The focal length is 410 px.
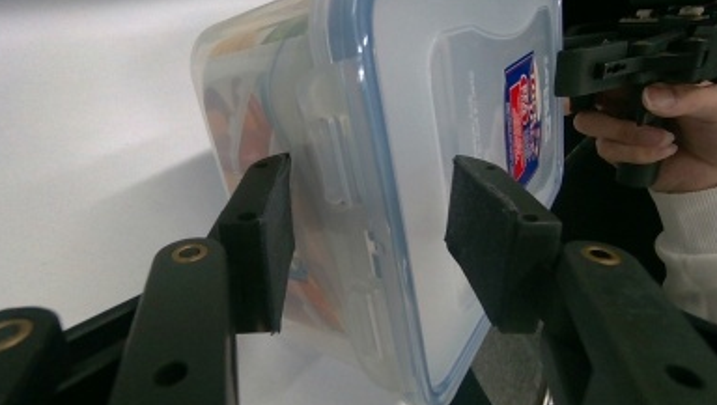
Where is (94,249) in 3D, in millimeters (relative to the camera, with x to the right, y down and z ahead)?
(-85, 15, 126)

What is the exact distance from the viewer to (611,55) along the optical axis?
8.17 inches

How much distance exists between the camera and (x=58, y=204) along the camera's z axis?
0.408 feet

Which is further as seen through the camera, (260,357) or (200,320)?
(260,357)

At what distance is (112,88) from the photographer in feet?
0.495

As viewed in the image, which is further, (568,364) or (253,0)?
(253,0)

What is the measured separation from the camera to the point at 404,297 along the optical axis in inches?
4.65

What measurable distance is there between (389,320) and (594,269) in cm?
6.5

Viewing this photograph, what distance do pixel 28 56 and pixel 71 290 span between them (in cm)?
8.5

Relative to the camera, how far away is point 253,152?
14.8 cm

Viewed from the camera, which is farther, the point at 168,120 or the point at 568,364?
the point at 168,120

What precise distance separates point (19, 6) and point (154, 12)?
0.050m

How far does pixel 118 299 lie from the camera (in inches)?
4.93

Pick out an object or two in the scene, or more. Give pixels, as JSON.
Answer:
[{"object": "box", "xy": [435, 86]}]

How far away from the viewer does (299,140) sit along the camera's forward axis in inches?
4.71

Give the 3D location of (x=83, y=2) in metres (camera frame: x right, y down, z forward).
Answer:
(-0.111, -0.081, 0.157)

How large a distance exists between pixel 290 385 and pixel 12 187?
0.369ft

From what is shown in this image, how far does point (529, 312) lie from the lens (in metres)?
0.087
